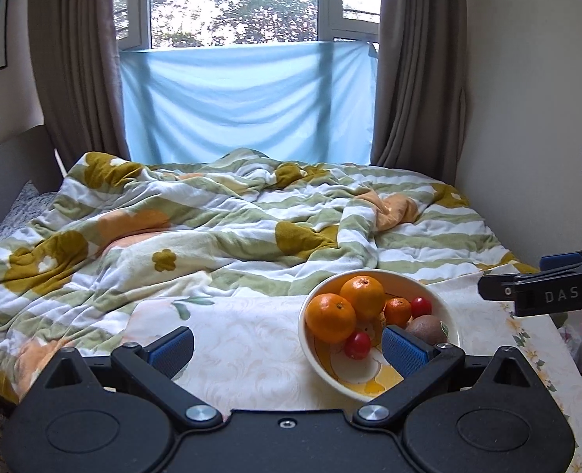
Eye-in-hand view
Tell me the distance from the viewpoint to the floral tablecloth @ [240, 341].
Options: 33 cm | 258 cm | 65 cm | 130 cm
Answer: 33 cm
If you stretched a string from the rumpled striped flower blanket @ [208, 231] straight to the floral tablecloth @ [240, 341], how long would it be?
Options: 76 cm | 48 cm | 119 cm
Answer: 48 cm
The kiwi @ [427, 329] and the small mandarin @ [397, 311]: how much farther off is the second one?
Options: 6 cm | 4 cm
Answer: 4 cm
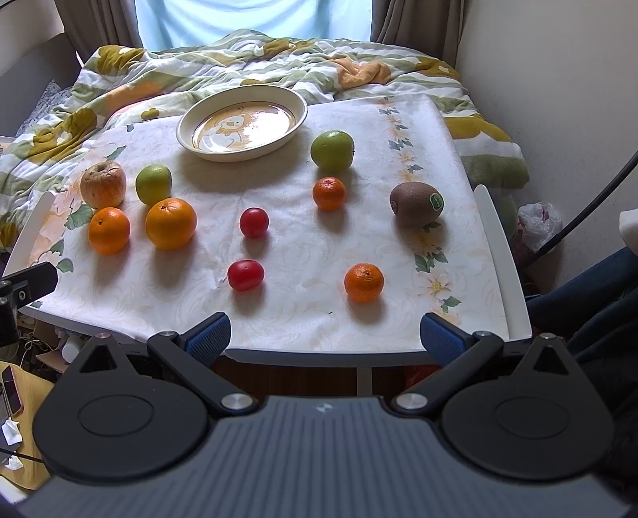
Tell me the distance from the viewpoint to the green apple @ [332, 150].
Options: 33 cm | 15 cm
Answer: 33 cm
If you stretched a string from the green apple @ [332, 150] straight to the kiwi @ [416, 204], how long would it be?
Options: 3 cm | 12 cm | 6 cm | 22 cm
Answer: 12 cm
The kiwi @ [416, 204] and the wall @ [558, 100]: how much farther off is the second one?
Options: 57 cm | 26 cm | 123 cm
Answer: 26 cm
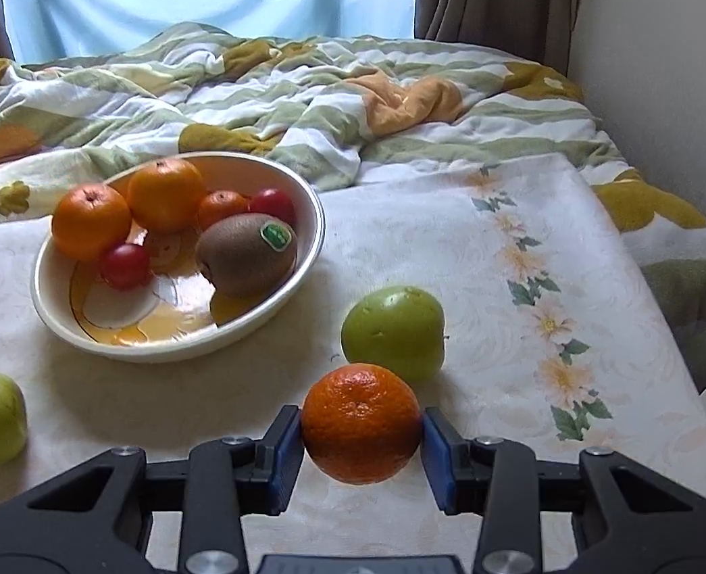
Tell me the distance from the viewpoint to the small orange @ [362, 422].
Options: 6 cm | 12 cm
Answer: 12 cm
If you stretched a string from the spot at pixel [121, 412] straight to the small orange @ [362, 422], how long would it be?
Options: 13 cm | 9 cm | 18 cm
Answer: 18 cm
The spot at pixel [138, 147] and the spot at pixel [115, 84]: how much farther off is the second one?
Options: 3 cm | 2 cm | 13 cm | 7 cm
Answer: 13 cm
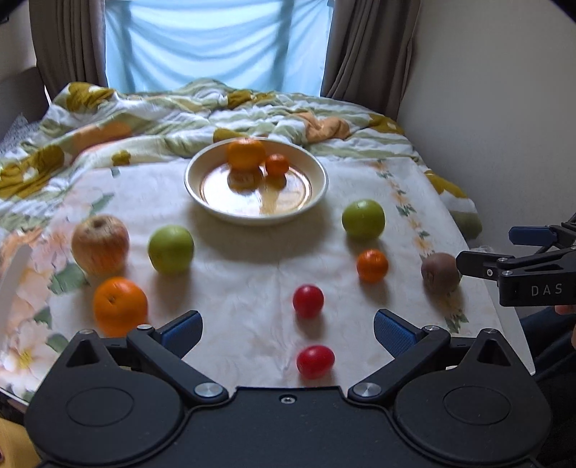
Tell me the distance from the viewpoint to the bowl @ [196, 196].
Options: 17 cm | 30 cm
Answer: 30 cm
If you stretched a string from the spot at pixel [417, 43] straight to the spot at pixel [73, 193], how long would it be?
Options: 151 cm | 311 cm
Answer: 151 cm
